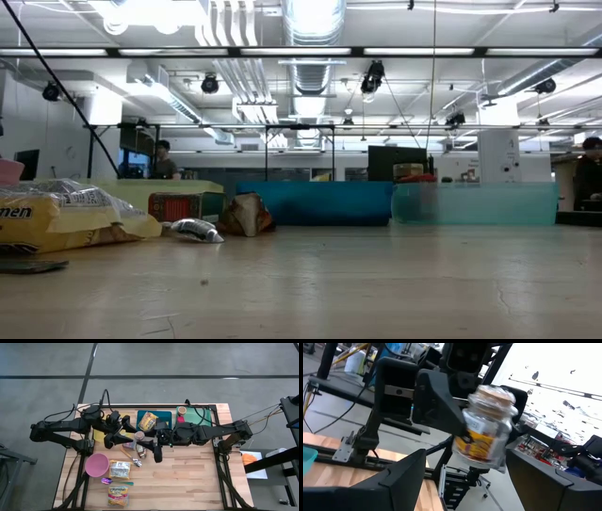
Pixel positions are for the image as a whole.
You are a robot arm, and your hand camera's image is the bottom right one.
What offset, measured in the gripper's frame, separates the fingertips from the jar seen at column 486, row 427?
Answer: 13 millimeters to the right / 20 millimeters up / 3 millimeters forward
